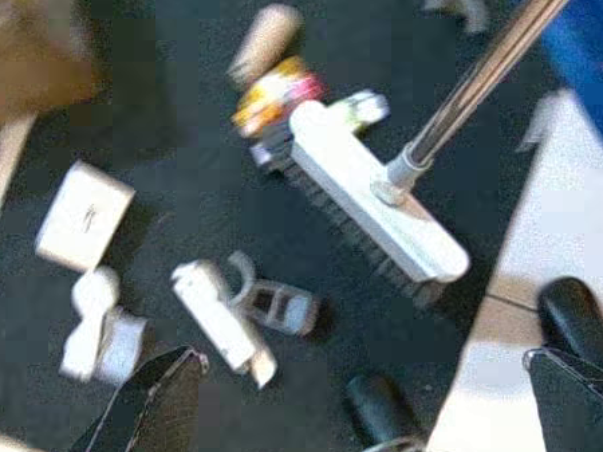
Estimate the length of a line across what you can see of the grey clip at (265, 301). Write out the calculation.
Real size ≈ 5.2 cm
Opposite edges: (255, 319), (277, 282)
Apparent size = √((277 - 255)² + (319 - 282)²) = 43 px
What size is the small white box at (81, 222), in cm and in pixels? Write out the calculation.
Real size ≈ 11.6 cm
Opposite edges: (61, 263), (105, 174)
Apparent size = √((105 - 61)² + (263 - 174)²) = 99 px
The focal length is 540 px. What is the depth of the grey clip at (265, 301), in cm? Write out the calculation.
Depth = focal length × real size / apparent size = 540 × 5.2 / 43 = 65.3 cm
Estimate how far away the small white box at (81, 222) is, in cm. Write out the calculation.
Depth = focal length × real size / apparent size = 540 × 11.6 / 99 = 63.3 cm
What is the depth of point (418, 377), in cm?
65.7
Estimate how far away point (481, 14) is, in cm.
62.9
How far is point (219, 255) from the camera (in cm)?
66.7
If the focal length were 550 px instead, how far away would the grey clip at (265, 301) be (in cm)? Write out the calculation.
Depth = focal length × real size / apparent size = 550 × 5.2 / 43 = 66.5 cm
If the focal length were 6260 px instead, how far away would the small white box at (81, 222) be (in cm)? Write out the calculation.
Depth = focal length × real size / apparent size = 6260 × 11.6 / 99 = 733.5 cm
